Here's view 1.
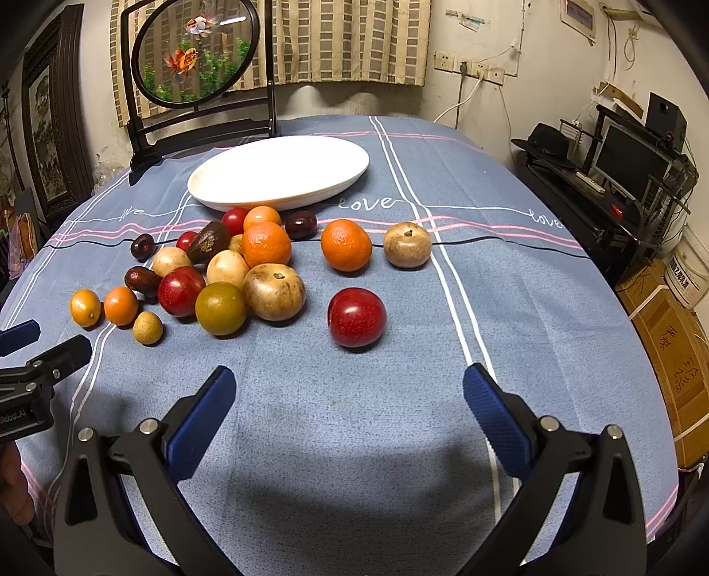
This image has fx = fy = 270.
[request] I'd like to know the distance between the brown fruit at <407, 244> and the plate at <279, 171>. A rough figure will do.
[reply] 26cm.
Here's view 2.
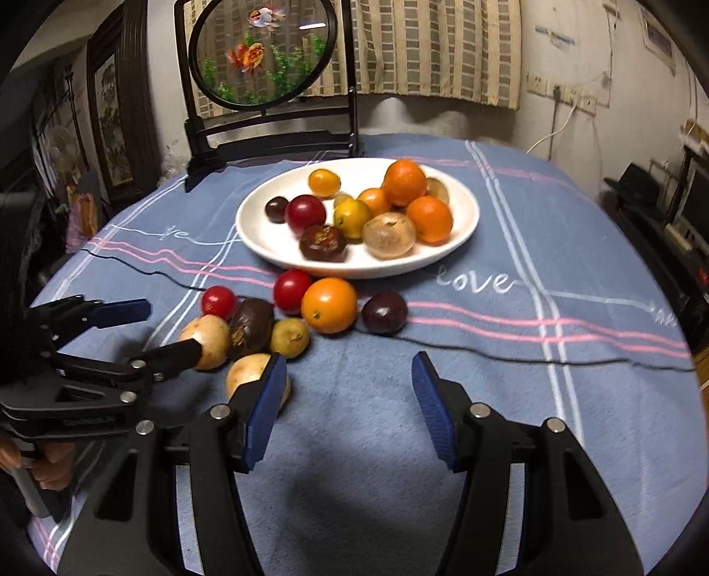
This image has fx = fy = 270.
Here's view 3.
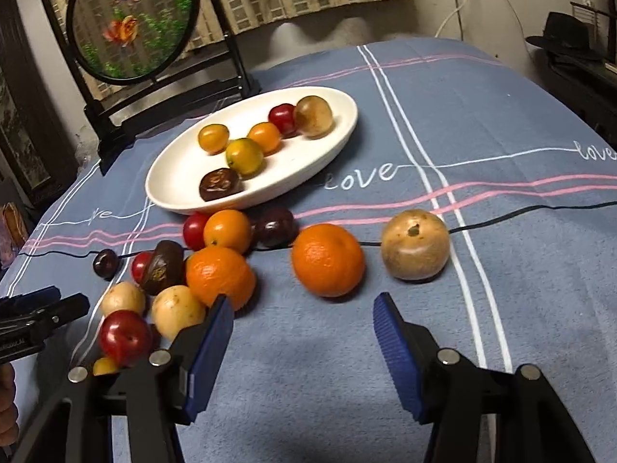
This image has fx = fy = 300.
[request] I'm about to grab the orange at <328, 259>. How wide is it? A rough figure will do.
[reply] 4cm.
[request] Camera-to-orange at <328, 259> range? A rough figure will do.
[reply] 16cm.
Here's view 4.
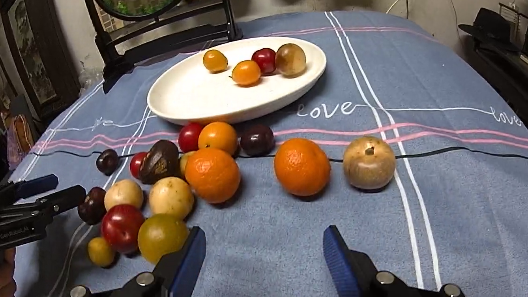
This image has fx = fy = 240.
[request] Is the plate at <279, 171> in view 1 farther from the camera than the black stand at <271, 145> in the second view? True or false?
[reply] False.
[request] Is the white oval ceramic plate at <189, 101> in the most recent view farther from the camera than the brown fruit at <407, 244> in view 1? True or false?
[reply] True.
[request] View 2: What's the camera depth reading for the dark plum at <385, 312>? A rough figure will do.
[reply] 17cm.
